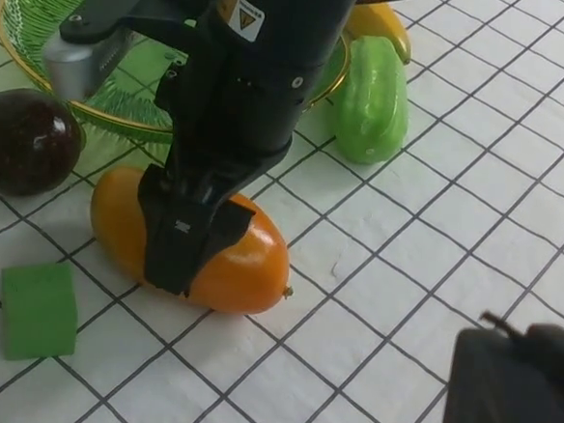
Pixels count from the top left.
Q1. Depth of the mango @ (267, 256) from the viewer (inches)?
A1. About 18.4 inches.

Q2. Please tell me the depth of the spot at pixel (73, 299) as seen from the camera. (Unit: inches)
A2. About 17.1 inches.

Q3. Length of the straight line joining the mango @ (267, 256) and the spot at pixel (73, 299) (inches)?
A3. About 4.1 inches.

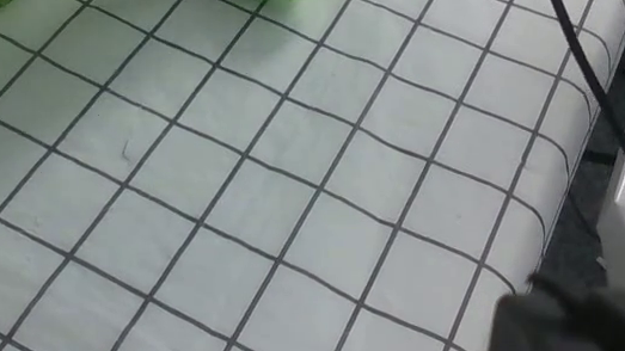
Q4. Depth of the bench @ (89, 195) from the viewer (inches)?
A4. About 19.5 inches.

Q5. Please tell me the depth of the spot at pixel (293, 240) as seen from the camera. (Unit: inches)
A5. About 19.8 inches.

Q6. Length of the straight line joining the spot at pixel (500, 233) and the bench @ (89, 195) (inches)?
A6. About 7.7 inches.

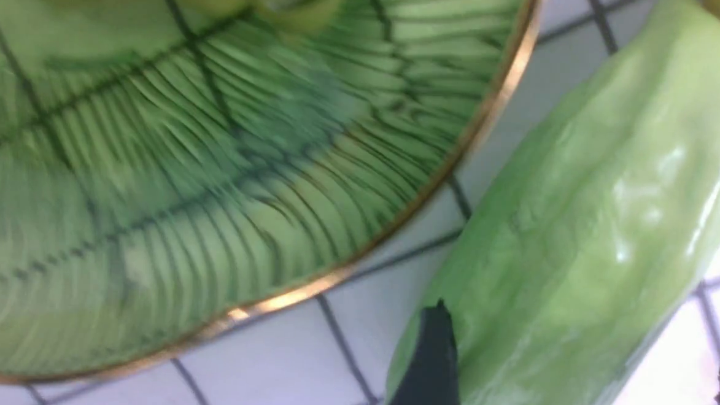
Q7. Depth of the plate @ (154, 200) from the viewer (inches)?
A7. About 6.1 inches.

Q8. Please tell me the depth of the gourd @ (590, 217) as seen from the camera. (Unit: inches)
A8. About 4.0 inches.

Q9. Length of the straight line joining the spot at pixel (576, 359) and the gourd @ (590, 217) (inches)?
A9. About 1.1 inches.

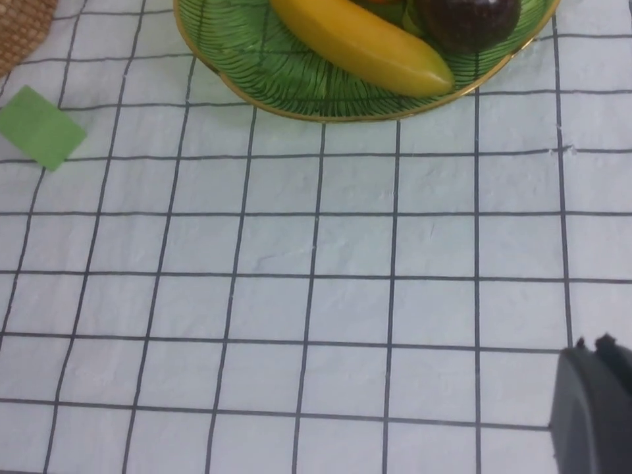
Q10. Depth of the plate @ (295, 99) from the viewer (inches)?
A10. About 15.3 inches.

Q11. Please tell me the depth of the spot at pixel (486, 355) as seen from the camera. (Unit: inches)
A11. About 12.3 inches.

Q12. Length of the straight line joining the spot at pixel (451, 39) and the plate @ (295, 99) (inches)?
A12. About 4.1 inches.

